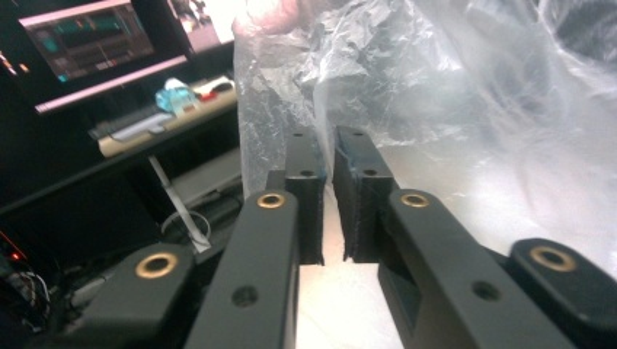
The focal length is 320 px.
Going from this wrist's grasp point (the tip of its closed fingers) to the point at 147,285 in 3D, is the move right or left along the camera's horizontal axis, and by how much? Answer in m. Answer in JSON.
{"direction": "left", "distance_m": 0.033}

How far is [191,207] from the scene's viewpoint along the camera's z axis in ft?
5.50

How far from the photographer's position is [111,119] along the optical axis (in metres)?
1.36

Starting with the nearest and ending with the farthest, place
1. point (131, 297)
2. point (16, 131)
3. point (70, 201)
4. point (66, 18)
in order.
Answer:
1. point (131, 297)
2. point (66, 18)
3. point (16, 131)
4. point (70, 201)

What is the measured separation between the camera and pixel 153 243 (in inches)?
64.84

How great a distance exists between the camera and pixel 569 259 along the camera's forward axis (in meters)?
0.06

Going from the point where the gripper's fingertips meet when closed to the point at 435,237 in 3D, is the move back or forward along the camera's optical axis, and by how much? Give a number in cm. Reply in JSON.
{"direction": "back", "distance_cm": 4.2}

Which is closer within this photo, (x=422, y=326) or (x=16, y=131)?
(x=422, y=326)

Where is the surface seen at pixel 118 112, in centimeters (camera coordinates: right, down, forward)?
(-83.1, -27.4, 137.0)

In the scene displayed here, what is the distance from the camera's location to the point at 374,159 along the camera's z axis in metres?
0.10

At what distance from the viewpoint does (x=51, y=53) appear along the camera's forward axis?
1.15 m

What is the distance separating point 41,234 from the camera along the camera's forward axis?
1.51 metres

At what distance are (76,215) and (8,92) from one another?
0.60m

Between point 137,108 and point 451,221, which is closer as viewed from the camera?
point 451,221

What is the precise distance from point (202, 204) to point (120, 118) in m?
0.82

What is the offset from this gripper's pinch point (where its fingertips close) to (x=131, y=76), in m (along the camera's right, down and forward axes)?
(-0.746, -0.410, 1.204)

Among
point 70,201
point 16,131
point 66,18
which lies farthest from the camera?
point 70,201

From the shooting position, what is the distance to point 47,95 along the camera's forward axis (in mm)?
1170

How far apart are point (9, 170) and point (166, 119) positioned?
0.85m

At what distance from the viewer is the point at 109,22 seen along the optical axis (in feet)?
4.02

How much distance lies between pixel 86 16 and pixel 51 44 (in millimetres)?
161

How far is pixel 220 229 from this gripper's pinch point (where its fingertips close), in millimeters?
1750

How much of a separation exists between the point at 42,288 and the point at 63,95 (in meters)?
0.89

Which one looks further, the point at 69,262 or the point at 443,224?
the point at 69,262

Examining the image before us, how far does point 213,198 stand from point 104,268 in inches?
27.25

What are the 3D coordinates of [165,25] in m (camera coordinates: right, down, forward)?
(-0.612, -0.638, 1.335)

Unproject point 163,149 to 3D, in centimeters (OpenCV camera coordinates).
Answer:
(-44.6, -8.1, 96.6)
